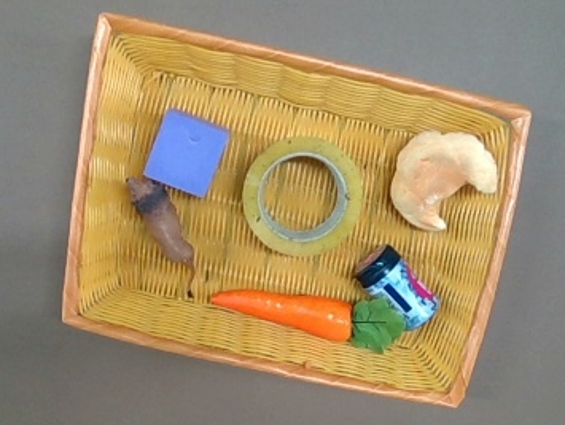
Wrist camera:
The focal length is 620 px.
pixel [110, 42] distance from viewpoint: 54.6 cm.
pixel [339, 285] distance to camera: 63.0 cm.
camera range to pixel [395, 424]: 64.5 cm.
range to pixel [300, 411]: 64.1 cm.
